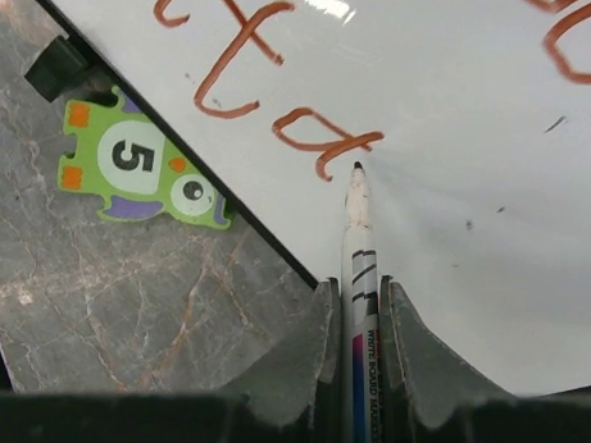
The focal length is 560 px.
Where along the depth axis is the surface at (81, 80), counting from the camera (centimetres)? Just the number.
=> 22.9
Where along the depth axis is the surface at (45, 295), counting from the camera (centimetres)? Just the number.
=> 25.8
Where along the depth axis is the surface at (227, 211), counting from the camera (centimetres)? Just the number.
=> 24.4
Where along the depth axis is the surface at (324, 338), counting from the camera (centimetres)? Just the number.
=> 9.8
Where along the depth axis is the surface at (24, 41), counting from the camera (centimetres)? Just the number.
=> 24.0
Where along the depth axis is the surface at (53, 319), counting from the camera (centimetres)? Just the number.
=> 26.0
